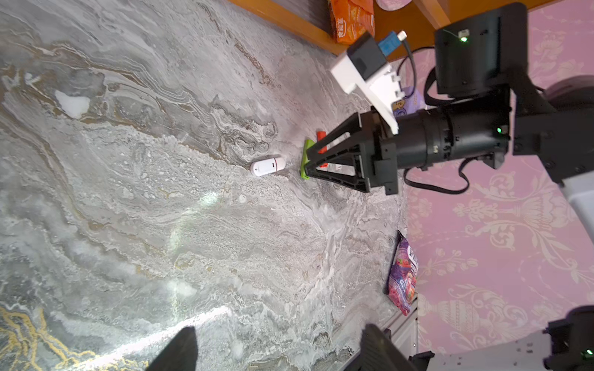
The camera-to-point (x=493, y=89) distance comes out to 25.4 cm.
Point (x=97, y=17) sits 20.0 cm from the camera.
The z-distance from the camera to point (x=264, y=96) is 33.7 cm.
